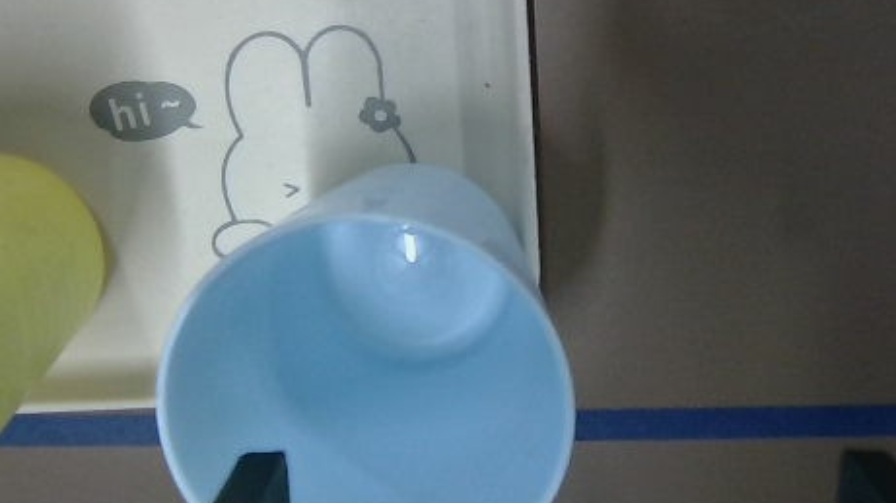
1. Check whether the cup @ 374,342 sits less than 20 centimeters away from the jaw tips. True or false?
true
